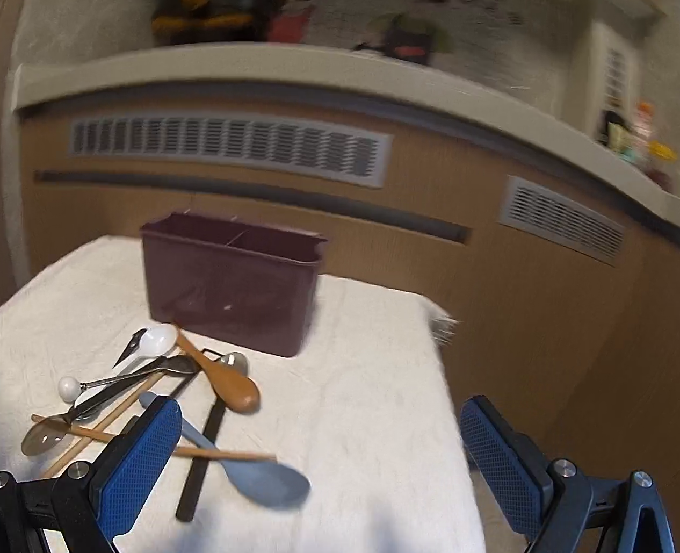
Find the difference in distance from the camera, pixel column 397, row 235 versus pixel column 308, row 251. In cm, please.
14.6
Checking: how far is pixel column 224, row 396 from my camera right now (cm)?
24.3
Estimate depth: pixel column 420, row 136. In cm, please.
43.3
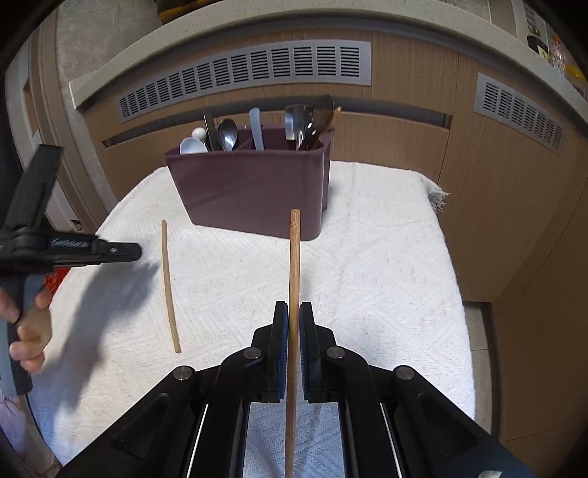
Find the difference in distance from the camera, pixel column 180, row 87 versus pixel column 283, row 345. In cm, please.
23.9
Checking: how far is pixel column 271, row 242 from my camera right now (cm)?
25.4
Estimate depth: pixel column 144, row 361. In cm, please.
15.8
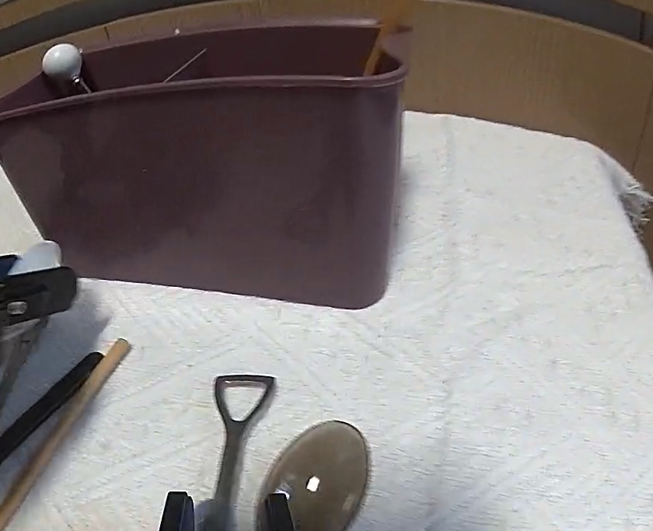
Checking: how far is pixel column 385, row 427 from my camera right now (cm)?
16.7
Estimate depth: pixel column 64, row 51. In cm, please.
20.6
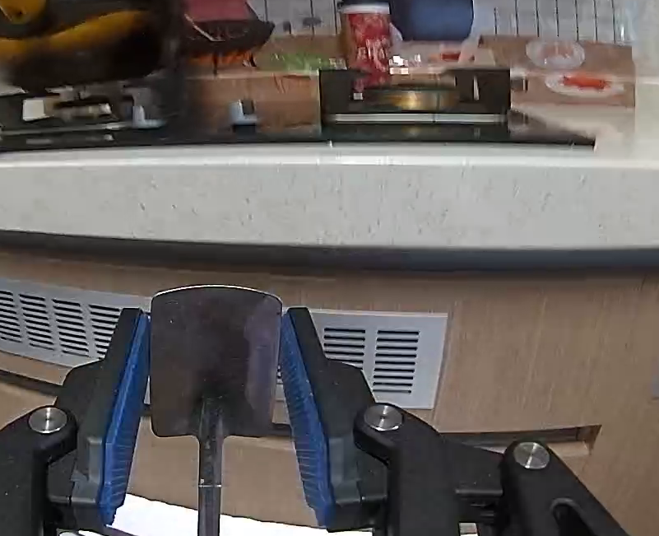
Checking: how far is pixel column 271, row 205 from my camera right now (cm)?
30.4
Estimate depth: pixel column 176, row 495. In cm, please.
44.4
